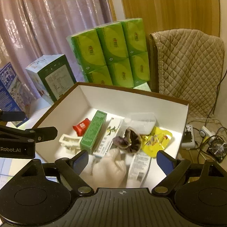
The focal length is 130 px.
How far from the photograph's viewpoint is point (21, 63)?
1229 mm

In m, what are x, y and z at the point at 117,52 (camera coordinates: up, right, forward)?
(0.201, 0.010, 0.402)

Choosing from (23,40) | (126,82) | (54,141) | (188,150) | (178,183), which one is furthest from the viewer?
(23,40)

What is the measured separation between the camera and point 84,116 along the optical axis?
0.459 m

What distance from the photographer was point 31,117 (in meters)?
0.557

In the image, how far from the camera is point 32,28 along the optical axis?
3.155 feet

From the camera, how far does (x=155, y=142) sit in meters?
0.311

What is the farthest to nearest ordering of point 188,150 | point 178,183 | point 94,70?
1. point 188,150
2. point 94,70
3. point 178,183

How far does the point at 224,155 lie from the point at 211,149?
95 millimetres

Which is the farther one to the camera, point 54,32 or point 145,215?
point 54,32

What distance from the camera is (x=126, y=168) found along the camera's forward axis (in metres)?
0.286

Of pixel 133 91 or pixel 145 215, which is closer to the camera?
pixel 145 215

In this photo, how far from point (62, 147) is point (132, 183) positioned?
0.249m

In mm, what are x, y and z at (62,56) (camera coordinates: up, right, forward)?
(209, -188, 419)

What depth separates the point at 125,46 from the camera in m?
0.396

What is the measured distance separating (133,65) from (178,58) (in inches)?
8.88

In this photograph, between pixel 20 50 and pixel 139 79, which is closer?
pixel 139 79

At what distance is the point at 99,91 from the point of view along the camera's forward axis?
383 millimetres

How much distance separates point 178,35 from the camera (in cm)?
43.1

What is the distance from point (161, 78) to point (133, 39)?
0.234 meters

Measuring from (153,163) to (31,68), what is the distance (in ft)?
1.877

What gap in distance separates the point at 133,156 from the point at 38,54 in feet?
4.767

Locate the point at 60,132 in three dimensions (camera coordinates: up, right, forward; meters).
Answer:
(-0.057, -0.170, 0.393)
